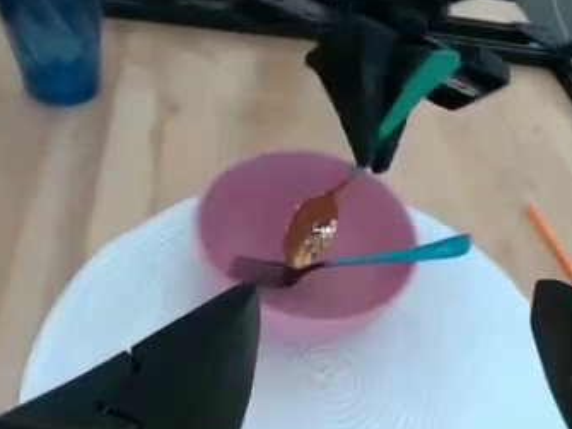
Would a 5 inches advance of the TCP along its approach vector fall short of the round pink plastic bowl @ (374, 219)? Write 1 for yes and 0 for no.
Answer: 1
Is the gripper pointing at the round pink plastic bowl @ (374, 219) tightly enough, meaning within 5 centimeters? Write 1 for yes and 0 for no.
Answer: 0
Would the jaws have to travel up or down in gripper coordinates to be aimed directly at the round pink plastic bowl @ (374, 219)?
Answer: down
